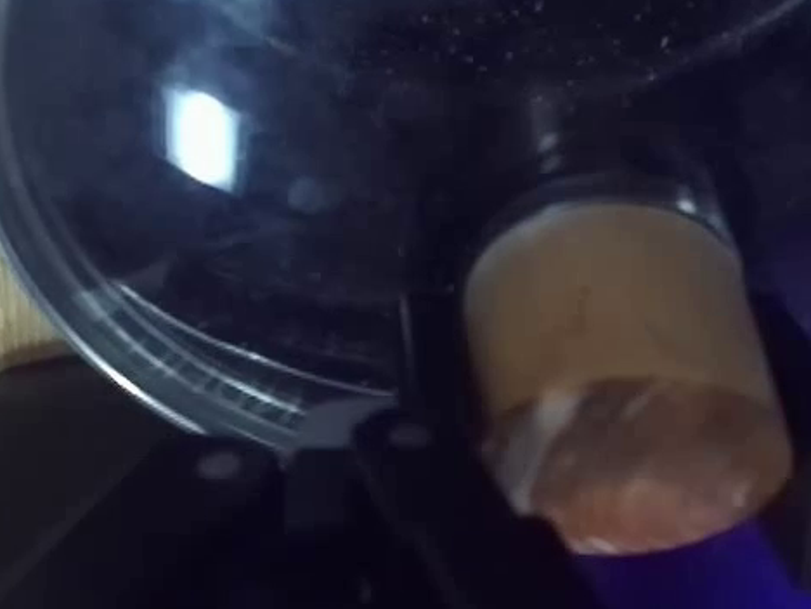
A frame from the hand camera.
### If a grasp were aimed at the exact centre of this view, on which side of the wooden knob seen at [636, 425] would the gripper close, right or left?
Left.

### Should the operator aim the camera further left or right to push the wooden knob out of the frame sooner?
Left.

